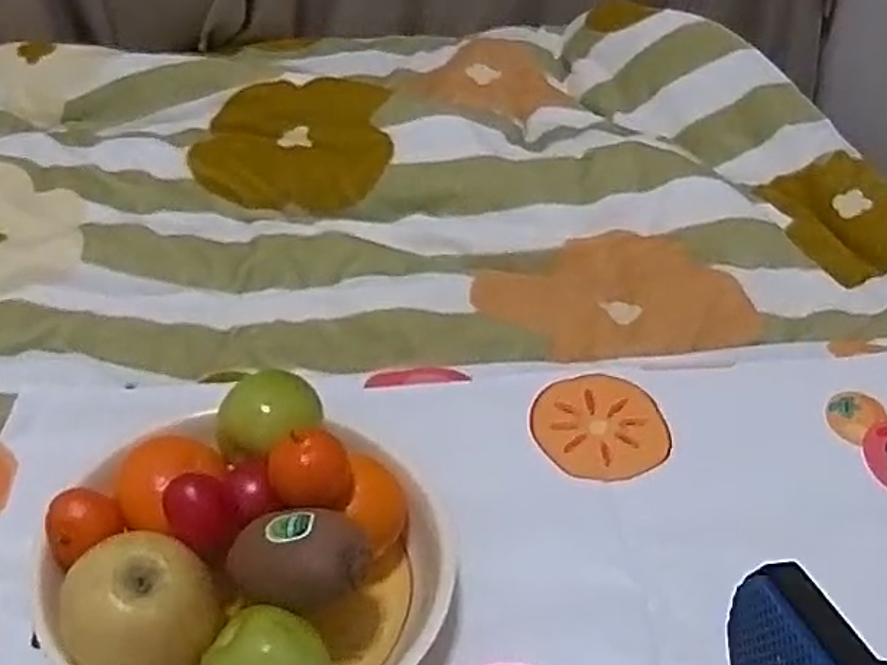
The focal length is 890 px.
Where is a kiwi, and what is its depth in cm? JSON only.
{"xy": [298, 555], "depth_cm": 35.0}
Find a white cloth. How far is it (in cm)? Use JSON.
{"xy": [656, 581], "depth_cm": 40.9}
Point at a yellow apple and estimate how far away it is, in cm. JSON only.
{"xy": [136, 610], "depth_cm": 33.8}
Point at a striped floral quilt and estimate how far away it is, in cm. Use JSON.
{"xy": [280, 206], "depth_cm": 102.3}
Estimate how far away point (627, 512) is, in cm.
44.5
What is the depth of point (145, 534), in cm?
37.0
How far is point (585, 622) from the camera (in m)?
0.39
